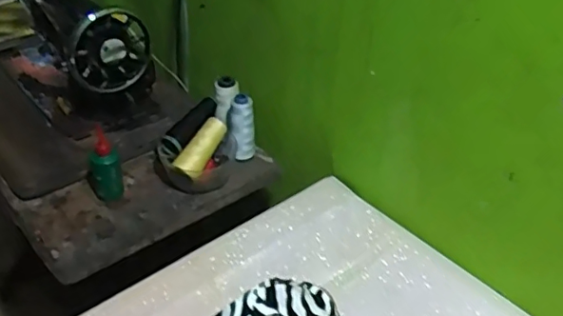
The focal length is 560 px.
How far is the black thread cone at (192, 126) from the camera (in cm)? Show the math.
Edge pixels: (213, 98), (166, 148)
Actual span ≈ 11.0 cm
Span in the image = √((213 − 166)² + (148 − 98)²) = 69 px
Depth = focal length × actual span ÷ span in the image = 560 × 11.0 ÷ 69 = 89.3 cm
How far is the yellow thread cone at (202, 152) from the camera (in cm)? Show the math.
Edge pixels: (224, 122), (183, 172)
Actual span ≈ 10.2 cm
Span in the image = √((224 − 183)² + (172 − 122)²) = 65 px
Depth = focal length × actual span ÷ span in the image = 560 × 10.2 ÷ 65 = 87.9 cm
